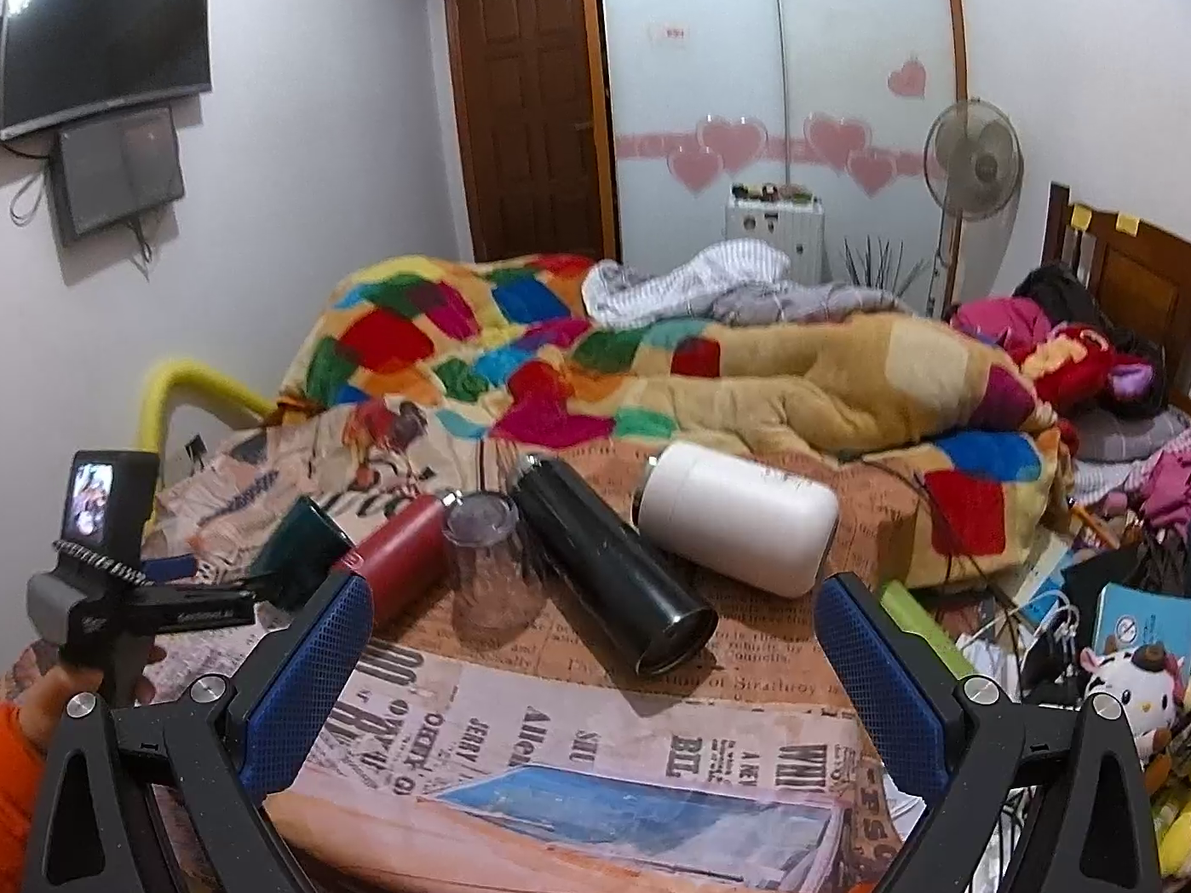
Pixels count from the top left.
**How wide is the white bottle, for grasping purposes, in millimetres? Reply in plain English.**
I'd estimate 79 millimetres.

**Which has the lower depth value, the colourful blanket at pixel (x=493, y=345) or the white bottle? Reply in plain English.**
It's the white bottle.

